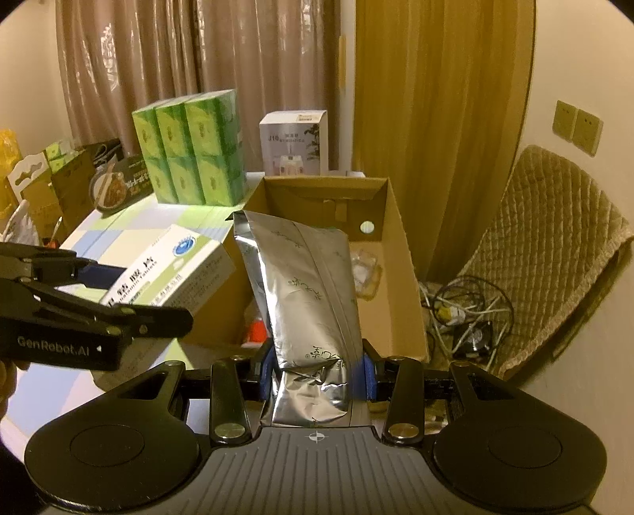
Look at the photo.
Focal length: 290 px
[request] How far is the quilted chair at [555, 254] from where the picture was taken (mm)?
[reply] about 485 mm
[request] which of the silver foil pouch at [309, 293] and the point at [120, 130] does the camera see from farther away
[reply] the point at [120, 130]
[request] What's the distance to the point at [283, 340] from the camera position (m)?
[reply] about 0.10 m
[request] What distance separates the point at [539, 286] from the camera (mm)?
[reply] about 531 mm
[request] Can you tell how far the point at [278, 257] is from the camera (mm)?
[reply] about 117 mm
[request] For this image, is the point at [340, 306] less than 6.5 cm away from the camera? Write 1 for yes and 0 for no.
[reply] 0
